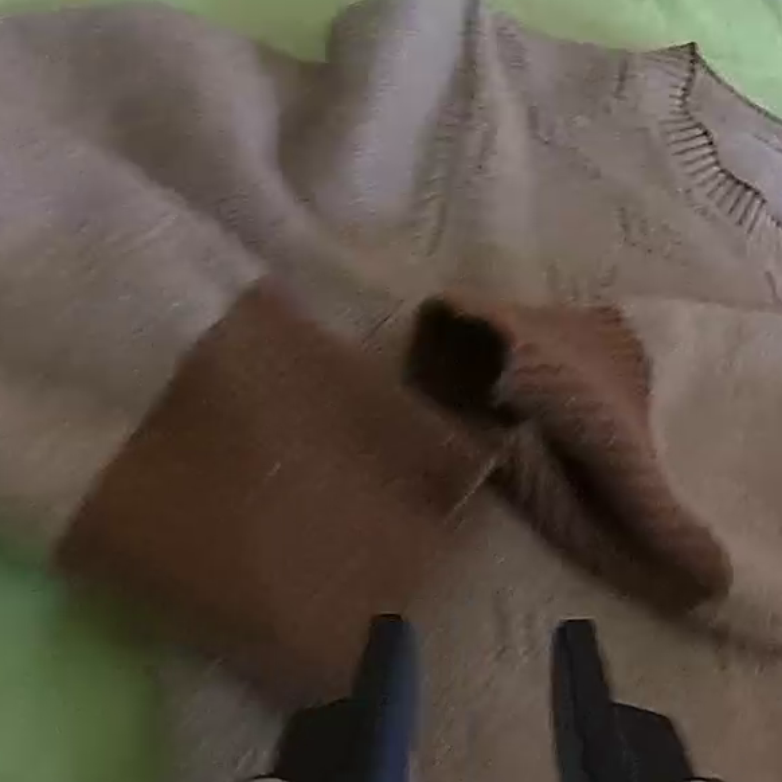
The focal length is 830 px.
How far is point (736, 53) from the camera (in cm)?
41.3
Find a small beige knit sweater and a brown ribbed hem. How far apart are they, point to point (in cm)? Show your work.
Small beige knit sweater: at (216, 317), depth ≈ 16.0 cm
Brown ribbed hem: at (284, 499), depth ≈ 15.1 cm
Offset in the image plane ≈ 3.9 cm
Depth offset = 16.0 - 15.1 = 0.9 cm
Distance = √(offset in the image plane² + depth offset²) = √(3.9² + 0.9²) = 4.0 cm
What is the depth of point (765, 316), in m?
0.283
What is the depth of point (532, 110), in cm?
29.0
